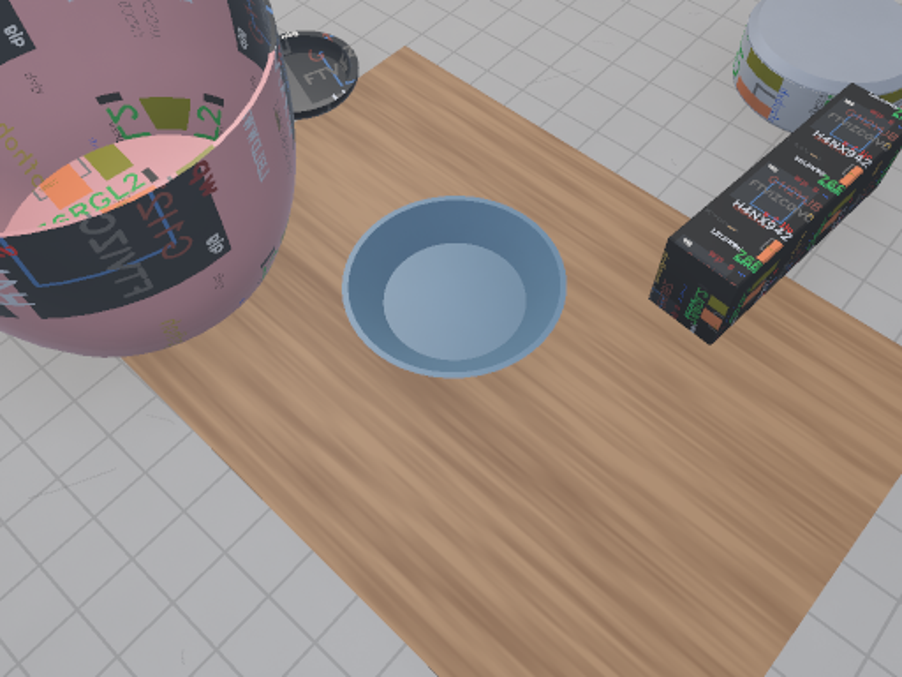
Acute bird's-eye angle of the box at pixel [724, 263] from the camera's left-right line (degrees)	43 degrees
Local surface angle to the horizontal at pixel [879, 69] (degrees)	0 degrees
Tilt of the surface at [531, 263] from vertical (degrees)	45 degrees
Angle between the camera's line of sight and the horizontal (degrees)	58 degrees
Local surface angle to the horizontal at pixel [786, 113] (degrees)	90 degrees
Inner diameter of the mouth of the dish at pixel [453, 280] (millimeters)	88 mm
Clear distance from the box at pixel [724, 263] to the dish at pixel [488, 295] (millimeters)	37 mm
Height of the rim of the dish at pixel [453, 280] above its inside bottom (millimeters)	14 mm
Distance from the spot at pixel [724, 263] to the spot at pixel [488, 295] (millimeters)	97 mm
